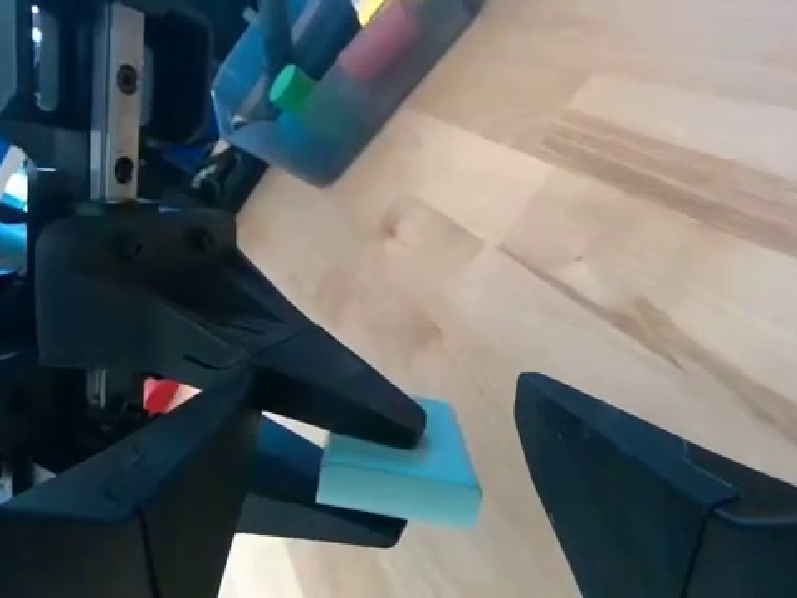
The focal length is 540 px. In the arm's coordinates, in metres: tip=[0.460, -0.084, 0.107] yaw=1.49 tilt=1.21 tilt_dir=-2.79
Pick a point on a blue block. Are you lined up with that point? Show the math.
Blue block: pixel (414, 484)
Going straight down, the gripper lands at: (395, 398)
Error right in the image ~ 0.000 m
Error up in the image ~ -0.017 m
Image right, in the arm's axes = (cos(yaw), sin(yaw)) = (cos(1.49), sin(1.49)) = (0.081, 0.997)
Image up, in the arm's axes = (-sin(yaw), cos(yaw)) = (-0.997, 0.081)
Move = error right * image right + error up * image up = 0.000 * (0.081, 0.997) + (-0.017) * (-0.997, 0.081) = (0.017, -0.001) m
New position = tip + move = (0.460, -0.084) + (0.017, -0.001) = (0.477, -0.085) m
Distance to move = sqrt(0.017**2 + (-0.001)**2) = 0.017 m
Lined up (within 0.02 m)? 0.017 < 0.02, so yes
